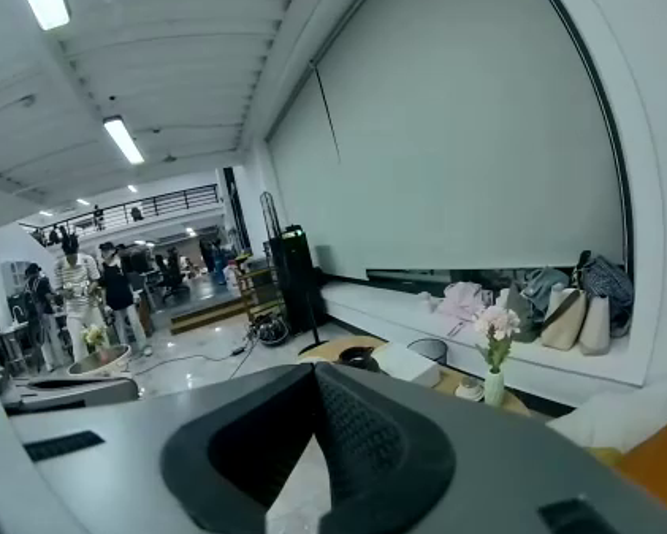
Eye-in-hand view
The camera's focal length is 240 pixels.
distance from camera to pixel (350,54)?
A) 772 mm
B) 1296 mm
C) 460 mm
B)
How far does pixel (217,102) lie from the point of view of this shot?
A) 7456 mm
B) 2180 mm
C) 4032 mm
B)
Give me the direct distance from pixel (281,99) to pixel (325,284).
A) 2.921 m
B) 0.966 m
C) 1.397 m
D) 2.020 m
D)
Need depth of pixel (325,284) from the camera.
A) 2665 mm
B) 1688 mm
A)
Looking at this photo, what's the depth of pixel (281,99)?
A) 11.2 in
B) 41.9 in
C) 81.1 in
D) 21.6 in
C)
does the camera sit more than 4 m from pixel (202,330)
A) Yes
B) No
B)
